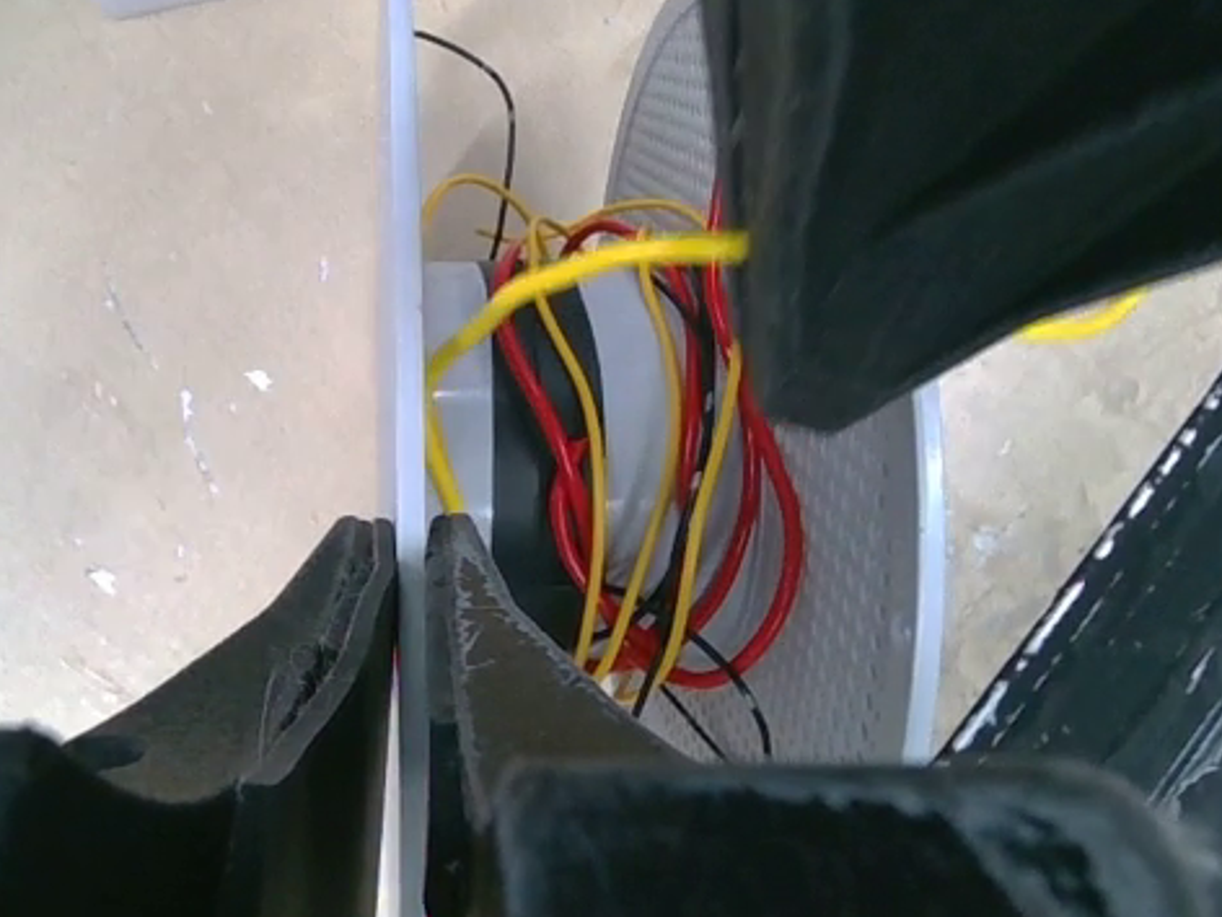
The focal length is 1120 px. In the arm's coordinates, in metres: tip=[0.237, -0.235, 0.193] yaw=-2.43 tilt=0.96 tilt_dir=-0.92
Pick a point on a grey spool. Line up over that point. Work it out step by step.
Grey spool: pixel (845, 682)
Going straight down, the gripper lands at: (379, 519)
Gap right in the picture ≈ 0.059 m
Gap up in the picture ≈ -0.018 m
Picture right, in the arm's axes = (cos(yaw), sin(yaw)) = (cos(-2.43), sin(-2.43)) = (-0.757, -0.653)
Picture up, in the arm's axes = (-sin(yaw), cos(yaw)) = (0.653, -0.757)
Move = gap right × picture right + gap up × picture up = 0.059 × (-0.757, -0.653) + (-0.018) × (0.653, -0.757) = (-0.056, -0.025) m
Target = tip + move = (0.237, -0.235) + (-0.056, -0.025) = (0.181, -0.260) m
Distance to move = √((-0.056)² + (-0.025)²) = 0.061 m
Lined up before moving (within 0.02 m)? 0.061 ≥ 0.02, so no
